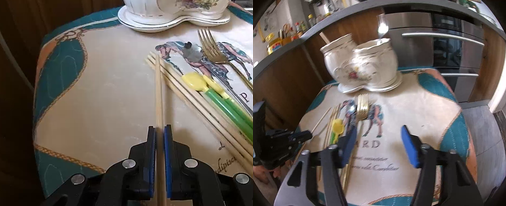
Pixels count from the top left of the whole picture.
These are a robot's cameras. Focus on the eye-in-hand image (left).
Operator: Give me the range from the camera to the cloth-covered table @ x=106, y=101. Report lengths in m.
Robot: 0.16 metres.
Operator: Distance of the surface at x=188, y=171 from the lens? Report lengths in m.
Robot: 0.07 metres.
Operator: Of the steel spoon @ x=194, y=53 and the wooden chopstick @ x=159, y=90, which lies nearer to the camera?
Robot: The wooden chopstick.
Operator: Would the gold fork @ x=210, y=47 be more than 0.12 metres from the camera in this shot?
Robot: Yes.
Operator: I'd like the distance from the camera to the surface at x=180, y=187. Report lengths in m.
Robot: 0.07 metres.
